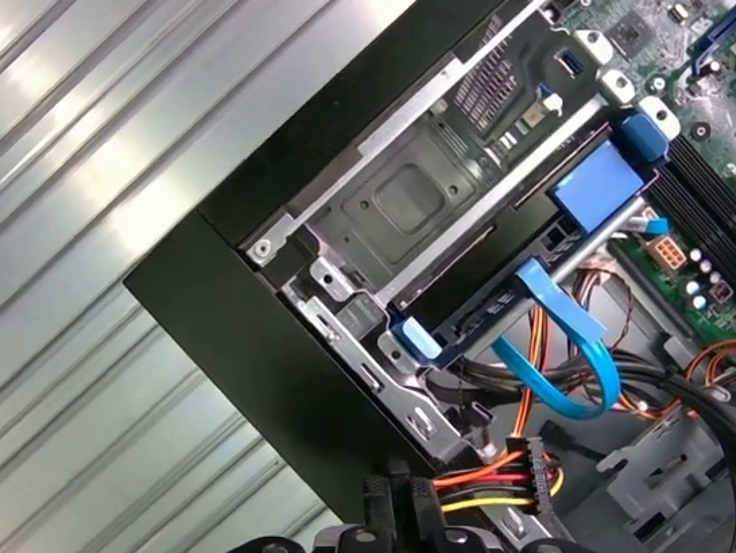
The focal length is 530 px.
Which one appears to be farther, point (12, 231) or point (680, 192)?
point (12, 231)

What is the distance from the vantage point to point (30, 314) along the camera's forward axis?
0.351 metres

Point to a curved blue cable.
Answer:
[600,362]

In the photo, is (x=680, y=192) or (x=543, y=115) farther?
(x=680, y=192)

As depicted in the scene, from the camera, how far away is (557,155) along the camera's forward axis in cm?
19.0

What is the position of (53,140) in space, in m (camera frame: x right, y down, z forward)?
(-0.206, -0.089, 0.348)

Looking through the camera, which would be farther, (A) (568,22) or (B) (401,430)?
(A) (568,22)

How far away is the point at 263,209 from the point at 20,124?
0.894 feet

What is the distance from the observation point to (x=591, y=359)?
0.175 meters

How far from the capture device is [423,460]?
174 millimetres

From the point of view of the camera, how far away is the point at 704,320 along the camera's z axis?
32.4cm

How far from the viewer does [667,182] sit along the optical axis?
0.317 m

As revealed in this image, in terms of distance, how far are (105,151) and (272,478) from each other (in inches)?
9.50

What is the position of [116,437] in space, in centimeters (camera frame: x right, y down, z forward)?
(-16.9, 10.8, 35.1)

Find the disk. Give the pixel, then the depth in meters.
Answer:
[480, 316], 0.194 meters

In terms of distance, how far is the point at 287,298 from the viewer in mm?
179

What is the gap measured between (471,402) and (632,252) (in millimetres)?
145

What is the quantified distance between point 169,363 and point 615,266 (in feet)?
0.964

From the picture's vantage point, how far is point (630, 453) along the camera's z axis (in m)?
0.284
